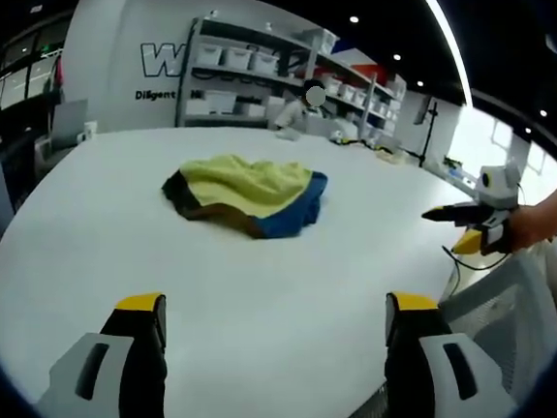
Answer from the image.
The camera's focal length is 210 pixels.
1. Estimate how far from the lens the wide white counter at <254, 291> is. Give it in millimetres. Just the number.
219
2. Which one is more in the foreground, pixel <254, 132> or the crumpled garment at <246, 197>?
crumpled garment at <246, 197>
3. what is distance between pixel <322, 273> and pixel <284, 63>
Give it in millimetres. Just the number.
3378
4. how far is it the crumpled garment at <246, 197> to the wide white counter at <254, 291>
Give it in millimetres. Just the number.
197
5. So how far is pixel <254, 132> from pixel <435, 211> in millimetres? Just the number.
1023
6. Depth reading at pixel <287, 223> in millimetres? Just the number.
332
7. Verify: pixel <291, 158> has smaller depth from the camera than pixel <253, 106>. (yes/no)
yes
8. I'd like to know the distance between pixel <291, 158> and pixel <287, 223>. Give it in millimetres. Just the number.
458
